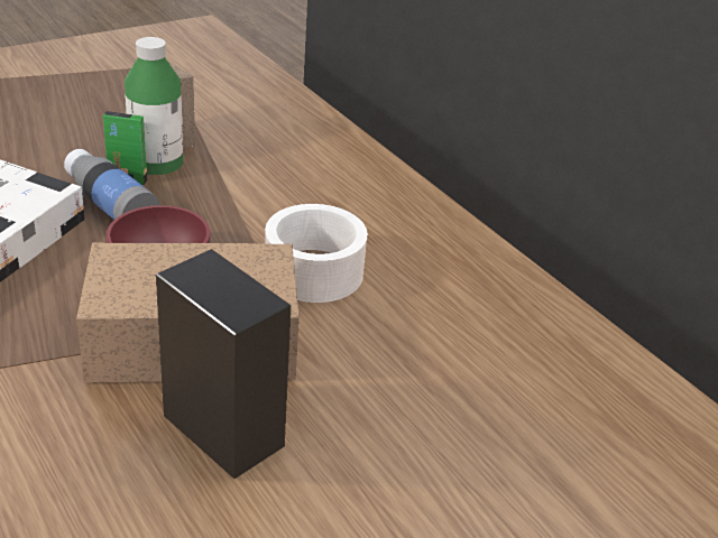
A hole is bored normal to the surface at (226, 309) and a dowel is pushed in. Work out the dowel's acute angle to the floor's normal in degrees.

0°

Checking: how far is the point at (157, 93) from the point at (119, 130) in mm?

55 mm

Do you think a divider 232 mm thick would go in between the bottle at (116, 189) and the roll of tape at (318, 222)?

no

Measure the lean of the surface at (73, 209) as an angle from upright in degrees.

0°

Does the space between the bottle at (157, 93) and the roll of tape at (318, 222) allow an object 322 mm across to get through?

no

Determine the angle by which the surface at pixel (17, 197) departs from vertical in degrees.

90°

